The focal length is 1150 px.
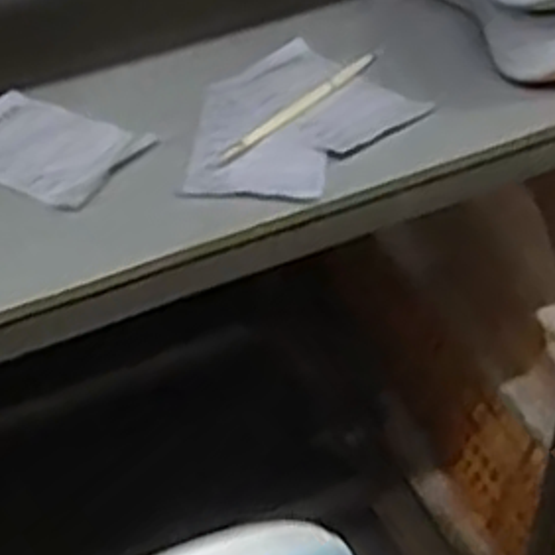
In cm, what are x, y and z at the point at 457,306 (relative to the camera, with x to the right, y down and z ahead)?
(21.5, 3.4, 138.9)

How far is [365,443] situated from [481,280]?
328mm

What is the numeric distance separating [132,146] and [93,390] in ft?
2.770

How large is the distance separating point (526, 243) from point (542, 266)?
0.037 metres

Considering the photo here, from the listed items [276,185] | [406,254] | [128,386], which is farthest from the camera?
[128,386]

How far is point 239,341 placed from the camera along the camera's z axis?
59.56 inches

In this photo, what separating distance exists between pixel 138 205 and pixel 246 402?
900mm

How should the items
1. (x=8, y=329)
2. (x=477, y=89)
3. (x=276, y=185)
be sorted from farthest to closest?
(x=477, y=89), (x=276, y=185), (x=8, y=329)

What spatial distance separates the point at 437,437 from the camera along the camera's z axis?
1.525m

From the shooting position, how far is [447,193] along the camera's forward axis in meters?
0.729

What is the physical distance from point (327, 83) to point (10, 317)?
276mm

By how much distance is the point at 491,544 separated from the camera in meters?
1.481

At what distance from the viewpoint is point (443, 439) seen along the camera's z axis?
1.526 metres

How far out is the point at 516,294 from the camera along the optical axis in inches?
51.82

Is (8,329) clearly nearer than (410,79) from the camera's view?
Yes

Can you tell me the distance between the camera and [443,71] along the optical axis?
0.786m

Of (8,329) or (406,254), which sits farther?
(406,254)

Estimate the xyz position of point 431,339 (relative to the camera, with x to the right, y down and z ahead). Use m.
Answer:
(0.192, 0.077, 1.450)

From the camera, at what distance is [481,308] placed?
1367 mm

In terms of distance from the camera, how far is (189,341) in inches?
59.33

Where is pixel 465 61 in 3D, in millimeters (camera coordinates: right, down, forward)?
(129, -148, 797)

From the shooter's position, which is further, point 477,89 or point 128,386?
point 128,386

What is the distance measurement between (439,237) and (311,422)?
36.2 cm
